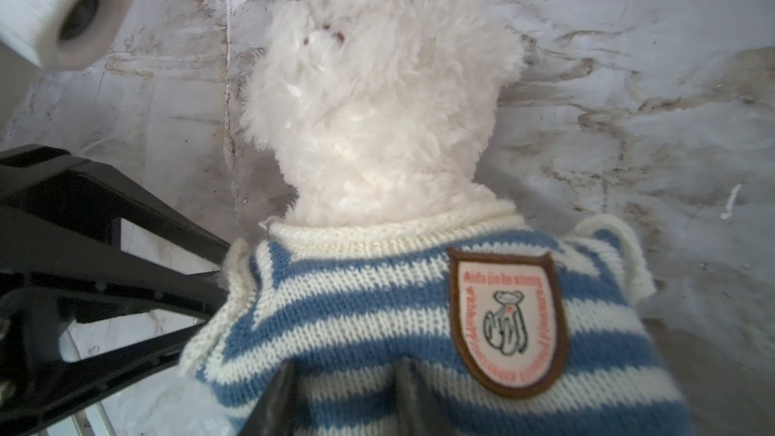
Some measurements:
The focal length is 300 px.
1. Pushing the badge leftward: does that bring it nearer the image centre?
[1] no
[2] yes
2
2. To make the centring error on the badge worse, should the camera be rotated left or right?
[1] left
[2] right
1
